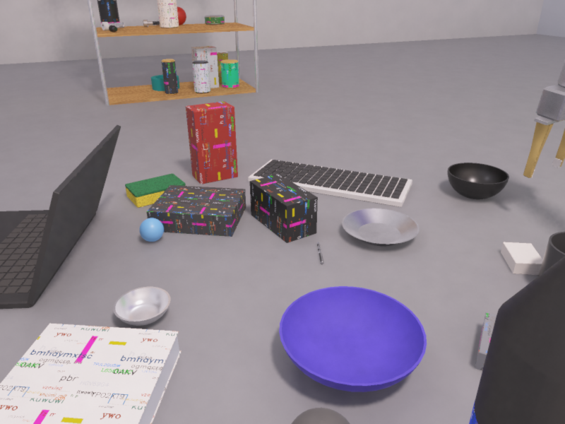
Find the distance between the box at [212, 141] and the camera. I need it in cm.
The camera is 105.1 centimeters from the box at [212, 141].
How far off is the ball at [151, 230] from whoever took this picture, in cm?
I'd estimate 82.0 centimeters.
From where the camera sits, does the plate at [380, 226] lie nearer than the bowl at [142, 305]? Write 1 for yes and 0 for no.
0
Find the distance between pixel [474, 186] and the camera. I need it in cm.
It's about 95.4 centimeters away.
Is the camera closer to pixel [229, 181] than to pixel [275, 74]? Write 1 for yes and 0 for no.
1
